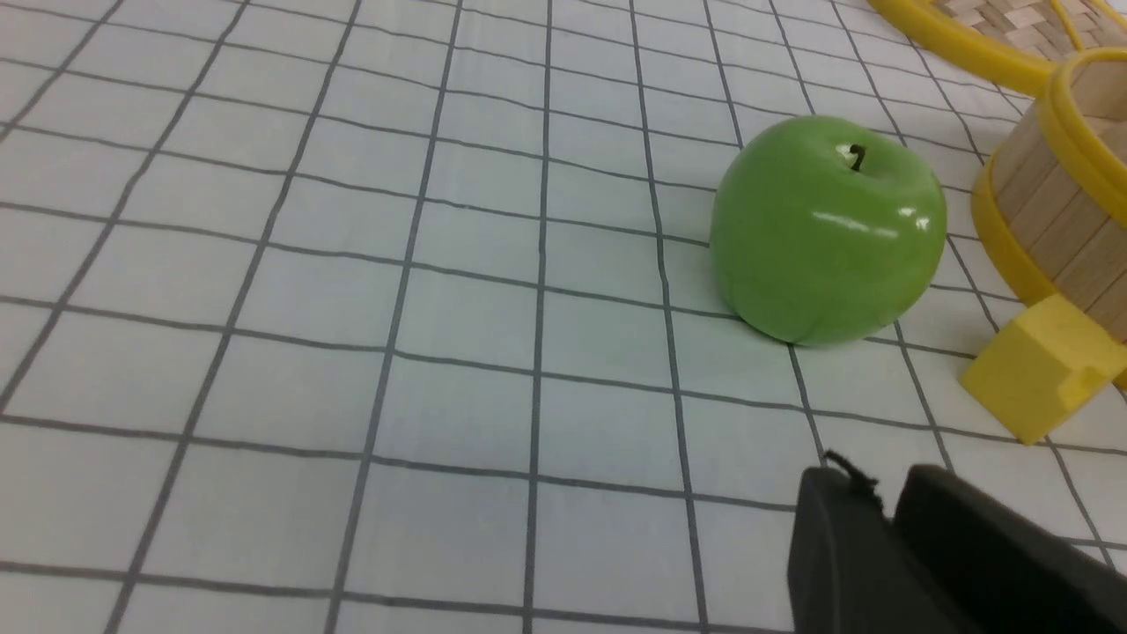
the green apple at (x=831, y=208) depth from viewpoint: 25 cm
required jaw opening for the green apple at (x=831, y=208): 8 cm
